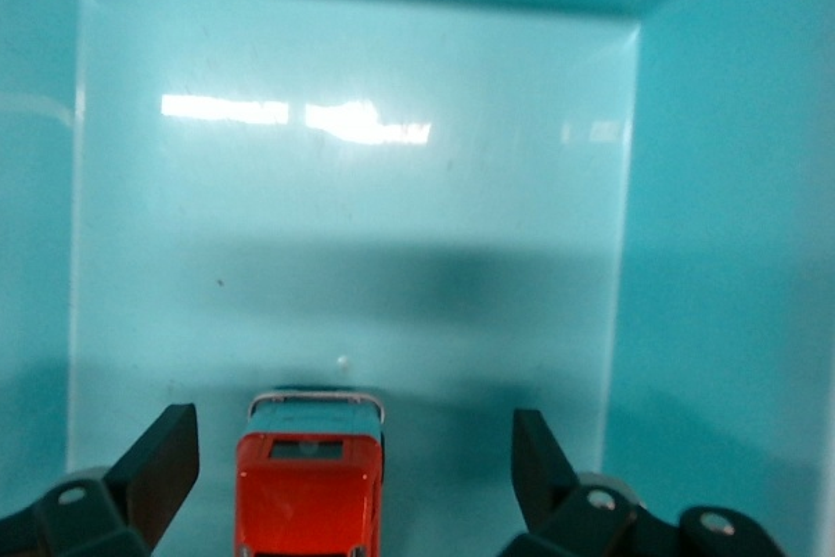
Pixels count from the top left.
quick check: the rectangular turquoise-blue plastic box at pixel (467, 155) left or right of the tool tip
right
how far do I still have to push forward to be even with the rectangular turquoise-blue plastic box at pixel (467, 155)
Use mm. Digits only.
62
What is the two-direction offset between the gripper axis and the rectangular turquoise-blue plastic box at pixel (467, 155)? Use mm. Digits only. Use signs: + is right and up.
(40, 82)
